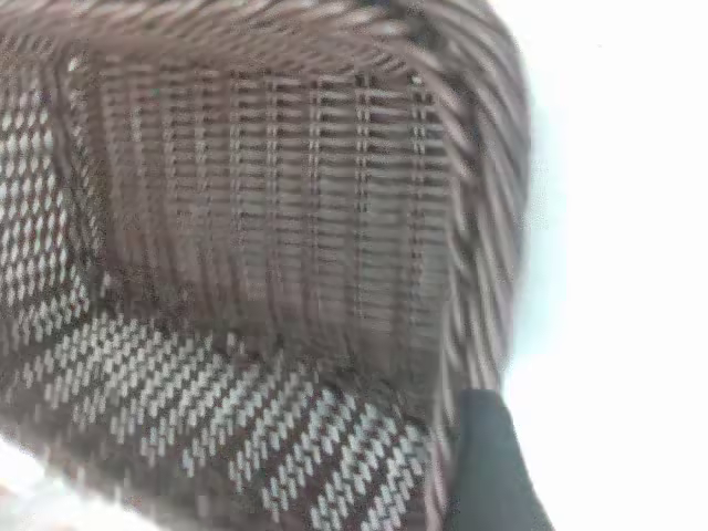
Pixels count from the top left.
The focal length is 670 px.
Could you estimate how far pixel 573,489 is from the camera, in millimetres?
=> 267 mm.
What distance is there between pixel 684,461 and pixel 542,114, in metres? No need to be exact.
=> 0.13 m.
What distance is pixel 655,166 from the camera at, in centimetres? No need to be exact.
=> 21 cm.
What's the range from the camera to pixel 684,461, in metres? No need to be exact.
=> 0.24 m.
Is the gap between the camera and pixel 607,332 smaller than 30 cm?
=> Yes.
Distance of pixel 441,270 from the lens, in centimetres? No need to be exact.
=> 27 cm.
